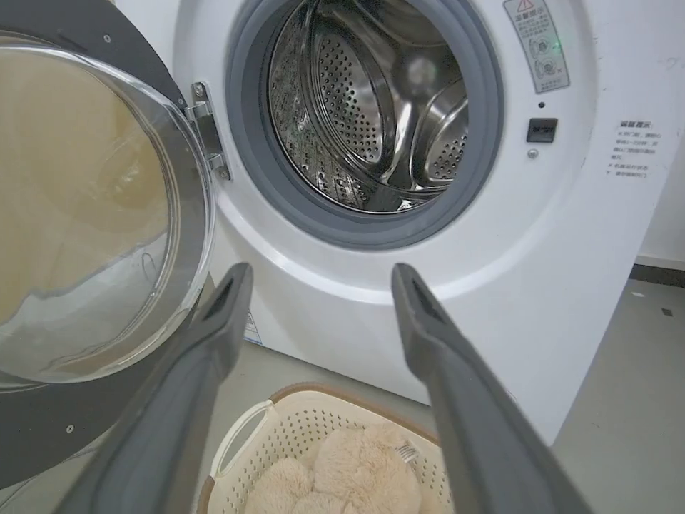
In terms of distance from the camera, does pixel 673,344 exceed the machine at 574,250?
yes
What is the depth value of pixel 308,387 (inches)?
19.9
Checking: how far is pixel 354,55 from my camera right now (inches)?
28.1
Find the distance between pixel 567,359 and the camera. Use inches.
17.2
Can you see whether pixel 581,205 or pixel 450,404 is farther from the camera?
pixel 581,205
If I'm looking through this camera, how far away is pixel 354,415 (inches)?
19.4
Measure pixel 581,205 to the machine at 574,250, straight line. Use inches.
1.9
